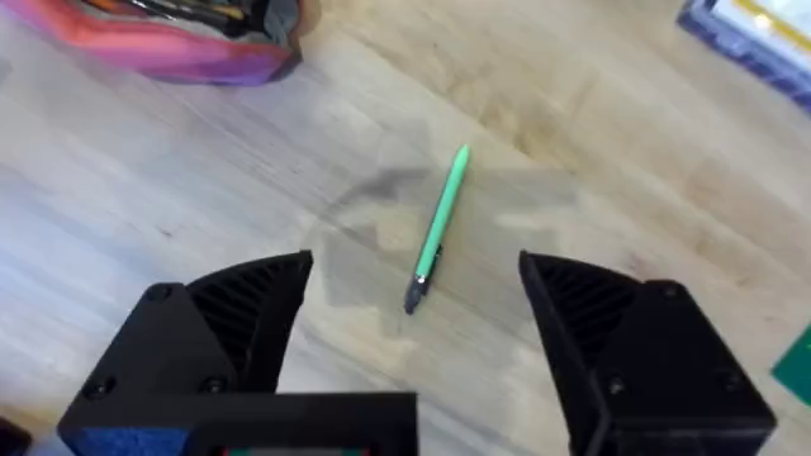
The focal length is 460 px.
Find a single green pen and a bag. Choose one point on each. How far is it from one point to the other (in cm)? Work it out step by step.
Single green pen: at (437, 228), depth ≈ 37.8 cm
Bag: at (178, 39), depth ≈ 29.3 cm
Difference across the image ≈ 20.8 cm
Depth difference = 37.8 - 29.3 = 8.5 cm
Distance = √(difference across the image² + depth difference²) = √(20.8² + 8.5²) = 22.5 cm
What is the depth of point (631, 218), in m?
0.398
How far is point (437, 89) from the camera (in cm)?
37.8
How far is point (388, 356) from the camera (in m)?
0.391
